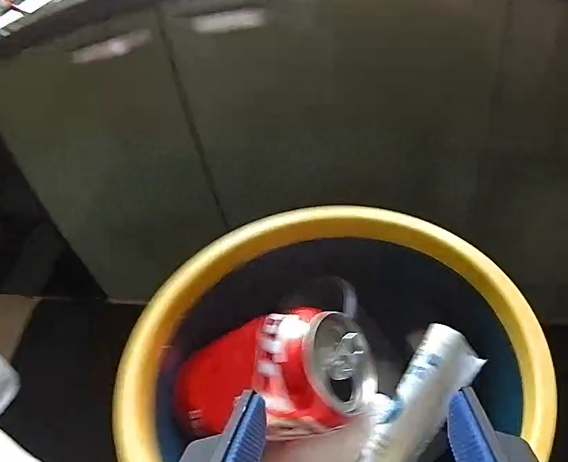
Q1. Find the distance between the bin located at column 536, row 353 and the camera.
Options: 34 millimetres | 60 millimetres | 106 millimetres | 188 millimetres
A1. 188 millimetres

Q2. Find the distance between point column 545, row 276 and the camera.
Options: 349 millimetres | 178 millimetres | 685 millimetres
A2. 685 millimetres

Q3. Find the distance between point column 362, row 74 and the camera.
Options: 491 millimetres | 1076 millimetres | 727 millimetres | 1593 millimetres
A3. 491 millimetres

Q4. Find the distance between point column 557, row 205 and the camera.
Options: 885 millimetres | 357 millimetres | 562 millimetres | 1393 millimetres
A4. 562 millimetres

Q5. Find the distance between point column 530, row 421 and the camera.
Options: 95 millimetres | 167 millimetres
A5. 167 millimetres

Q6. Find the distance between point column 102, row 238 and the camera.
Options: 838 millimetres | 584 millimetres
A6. 838 millimetres

